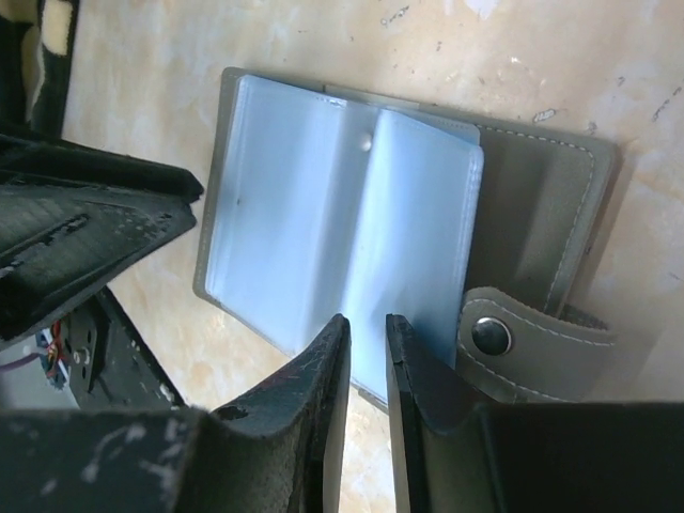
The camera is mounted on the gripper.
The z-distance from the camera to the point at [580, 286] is 115 millimeters.
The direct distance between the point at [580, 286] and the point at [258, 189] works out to 130 millimeters.
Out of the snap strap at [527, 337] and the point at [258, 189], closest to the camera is the snap strap at [527, 337].
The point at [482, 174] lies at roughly 131 millimeters from the camera.
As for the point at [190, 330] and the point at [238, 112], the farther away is the point at [190, 330].
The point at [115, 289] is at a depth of 336 millimeters.
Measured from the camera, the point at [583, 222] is 113 millimeters away.
